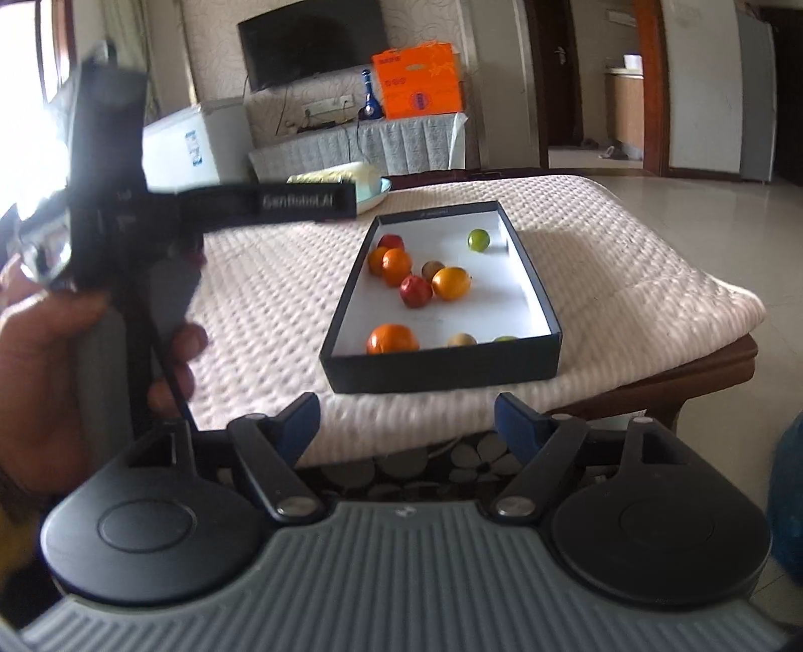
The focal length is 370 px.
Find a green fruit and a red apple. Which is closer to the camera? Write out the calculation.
Green fruit: at (478, 238), depth ~ 43.5 cm
Red apple: at (416, 293), depth ~ 35.1 cm
Depths: 35.1 < 43.5
Answer: red apple
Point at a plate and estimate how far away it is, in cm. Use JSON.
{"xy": [366, 204], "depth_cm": 62.2}
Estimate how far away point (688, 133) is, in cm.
187.6
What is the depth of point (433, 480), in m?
0.251
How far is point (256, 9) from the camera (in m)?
1.657
